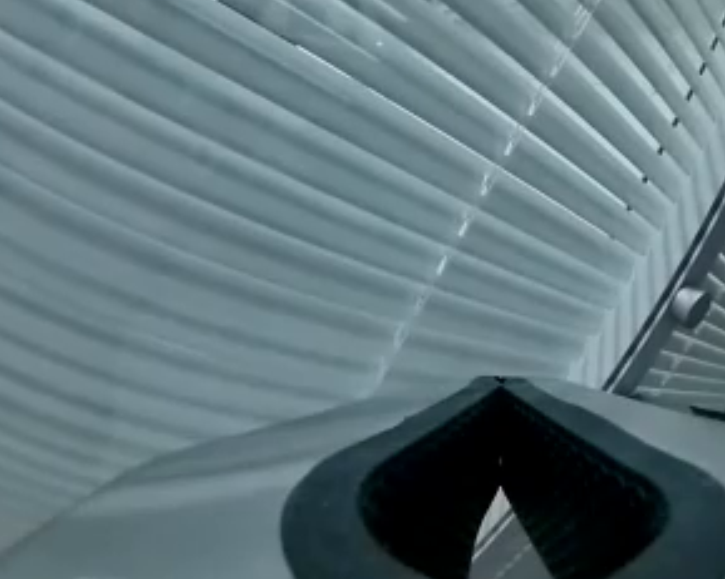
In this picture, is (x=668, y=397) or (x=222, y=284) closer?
(x=222, y=284)

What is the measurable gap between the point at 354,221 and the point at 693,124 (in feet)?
0.799

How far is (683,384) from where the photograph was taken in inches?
13.99

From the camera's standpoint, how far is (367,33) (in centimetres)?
13.1

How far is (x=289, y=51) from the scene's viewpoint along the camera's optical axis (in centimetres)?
13.1

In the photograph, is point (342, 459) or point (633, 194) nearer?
point (342, 459)

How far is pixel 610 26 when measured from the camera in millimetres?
137

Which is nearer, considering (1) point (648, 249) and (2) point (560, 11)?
(2) point (560, 11)

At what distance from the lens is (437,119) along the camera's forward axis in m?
0.154

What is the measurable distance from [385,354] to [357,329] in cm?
2.4

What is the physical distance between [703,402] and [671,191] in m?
0.432

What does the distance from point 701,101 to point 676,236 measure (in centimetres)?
10.7

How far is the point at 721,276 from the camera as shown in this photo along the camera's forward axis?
27.5cm

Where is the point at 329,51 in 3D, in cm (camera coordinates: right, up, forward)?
(-1.8, 9.1, 13.3)

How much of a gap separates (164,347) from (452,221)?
150mm

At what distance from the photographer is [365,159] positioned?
0.158m

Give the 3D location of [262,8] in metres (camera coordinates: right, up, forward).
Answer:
(-0.045, 0.100, 0.121)

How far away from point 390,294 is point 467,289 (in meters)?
0.044

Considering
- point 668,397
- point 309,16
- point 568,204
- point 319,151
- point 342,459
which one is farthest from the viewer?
point 668,397

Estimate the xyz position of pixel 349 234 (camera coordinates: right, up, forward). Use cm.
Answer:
(-0.6, 2.5, 17.4)

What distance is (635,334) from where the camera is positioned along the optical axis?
24.1 cm

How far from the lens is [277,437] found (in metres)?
0.227

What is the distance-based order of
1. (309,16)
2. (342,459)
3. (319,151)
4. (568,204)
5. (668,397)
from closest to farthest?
(342,459), (309,16), (319,151), (568,204), (668,397)
